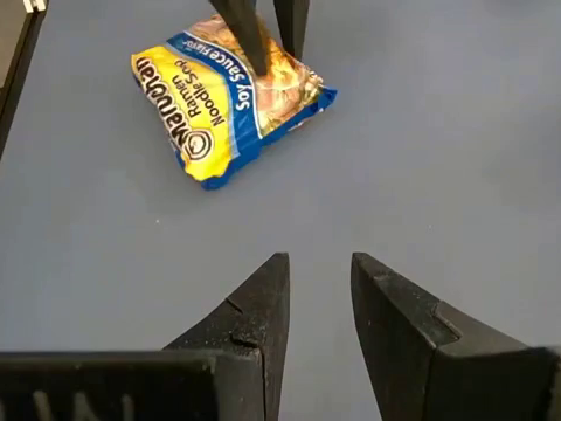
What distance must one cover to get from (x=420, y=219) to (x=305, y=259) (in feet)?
0.23

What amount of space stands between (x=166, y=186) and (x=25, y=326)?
11.8 cm

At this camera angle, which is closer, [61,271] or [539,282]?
[539,282]

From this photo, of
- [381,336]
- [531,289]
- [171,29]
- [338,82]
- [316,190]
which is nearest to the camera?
[381,336]

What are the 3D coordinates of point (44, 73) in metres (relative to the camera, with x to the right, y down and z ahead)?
(-0.198, -0.116, 0.324)

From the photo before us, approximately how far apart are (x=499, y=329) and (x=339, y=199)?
0.361ft

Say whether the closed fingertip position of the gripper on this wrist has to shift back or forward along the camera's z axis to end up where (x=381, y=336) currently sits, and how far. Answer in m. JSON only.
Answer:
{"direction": "back", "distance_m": 0.028}

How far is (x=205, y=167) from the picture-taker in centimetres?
23.4

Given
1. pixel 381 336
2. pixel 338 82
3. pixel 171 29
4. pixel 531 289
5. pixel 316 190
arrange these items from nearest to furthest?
pixel 381 336 < pixel 531 289 < pixel 316 190 < pixel 338 82 < pixel 171 29

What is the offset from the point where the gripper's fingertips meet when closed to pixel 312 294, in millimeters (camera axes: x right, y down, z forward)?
(4, 28, 103)

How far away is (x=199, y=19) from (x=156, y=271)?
0.714 feet

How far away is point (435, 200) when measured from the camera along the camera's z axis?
223 millimetres

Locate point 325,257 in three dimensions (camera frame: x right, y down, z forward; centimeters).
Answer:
(2.6, 2.7, 21.9)

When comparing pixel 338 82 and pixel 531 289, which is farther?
pixel 338 82

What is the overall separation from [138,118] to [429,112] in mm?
207

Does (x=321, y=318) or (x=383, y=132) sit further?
(x=383, y=132)

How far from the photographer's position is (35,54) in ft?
1.10

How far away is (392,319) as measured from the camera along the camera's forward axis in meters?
0.07

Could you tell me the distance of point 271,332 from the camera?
0.07 meters

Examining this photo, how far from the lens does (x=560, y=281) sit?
0.634 ft

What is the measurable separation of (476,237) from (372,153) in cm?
8.0

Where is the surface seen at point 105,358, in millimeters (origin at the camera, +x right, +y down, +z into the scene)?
(-16, 14, 36)

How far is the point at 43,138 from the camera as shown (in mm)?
293

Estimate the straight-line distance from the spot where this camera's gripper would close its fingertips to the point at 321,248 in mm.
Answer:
114

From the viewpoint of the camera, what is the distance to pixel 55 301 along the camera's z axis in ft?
0.77

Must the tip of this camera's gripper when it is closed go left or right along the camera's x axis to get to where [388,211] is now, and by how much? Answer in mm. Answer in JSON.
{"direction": "right", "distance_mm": 50}

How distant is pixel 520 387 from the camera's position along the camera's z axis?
0.04 meters
